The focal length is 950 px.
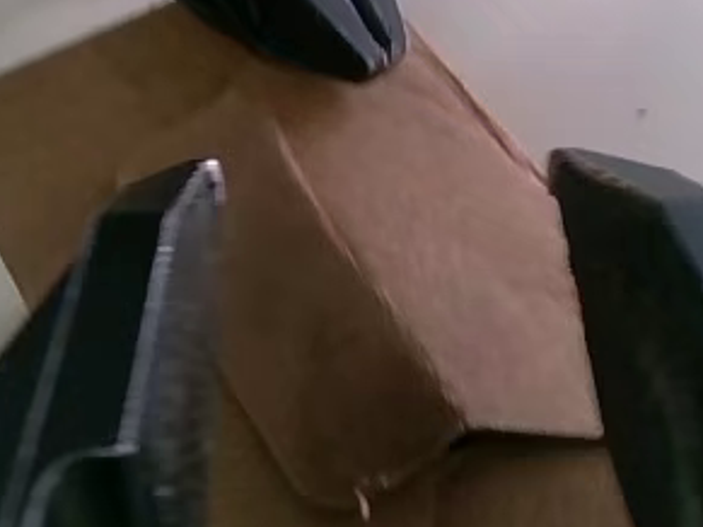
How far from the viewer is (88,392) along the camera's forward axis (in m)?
0.07

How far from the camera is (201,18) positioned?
13.5cm

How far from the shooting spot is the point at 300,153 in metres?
0.13

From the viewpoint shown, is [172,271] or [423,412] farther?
[423,412]

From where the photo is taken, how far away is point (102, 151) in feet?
0.39

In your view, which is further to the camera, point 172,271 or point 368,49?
point 368,49

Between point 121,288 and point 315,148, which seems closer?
point 121,288

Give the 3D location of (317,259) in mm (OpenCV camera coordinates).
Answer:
(-4, -1, 120)

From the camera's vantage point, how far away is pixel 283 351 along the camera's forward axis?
117 millimetres

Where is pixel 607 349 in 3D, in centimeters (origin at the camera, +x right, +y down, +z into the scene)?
(2.3, 0.8, 8.8)

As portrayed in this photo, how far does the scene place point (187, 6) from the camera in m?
0.13

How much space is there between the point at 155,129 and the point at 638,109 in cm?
12.8

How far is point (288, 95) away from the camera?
0.13m

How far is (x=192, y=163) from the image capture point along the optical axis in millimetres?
96

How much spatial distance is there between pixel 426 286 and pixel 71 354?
0.06m

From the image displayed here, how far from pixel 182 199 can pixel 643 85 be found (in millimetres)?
157

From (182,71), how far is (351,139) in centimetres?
2.6

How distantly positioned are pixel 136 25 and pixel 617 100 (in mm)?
120

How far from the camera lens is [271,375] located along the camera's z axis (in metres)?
0.12

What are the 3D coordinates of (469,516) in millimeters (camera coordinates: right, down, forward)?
(13, 27, 109)
